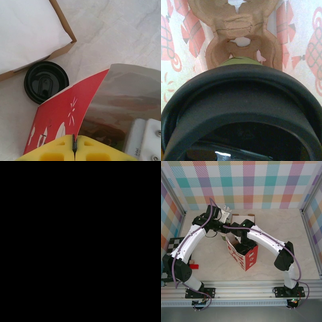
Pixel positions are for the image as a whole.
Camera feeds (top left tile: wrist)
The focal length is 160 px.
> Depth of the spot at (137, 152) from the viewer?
12.1 cm.
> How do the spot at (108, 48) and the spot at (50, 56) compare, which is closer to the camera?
The spot at (50, 56).
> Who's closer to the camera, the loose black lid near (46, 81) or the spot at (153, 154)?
The spot at (153, 154).
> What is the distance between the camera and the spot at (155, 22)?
54.5 cm.
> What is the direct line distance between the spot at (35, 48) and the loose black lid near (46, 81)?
7.0 cm.
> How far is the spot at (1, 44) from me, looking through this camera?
28.6 cm.
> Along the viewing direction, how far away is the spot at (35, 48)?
31.1 cm.
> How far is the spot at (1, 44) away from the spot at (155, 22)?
49.4 cm.
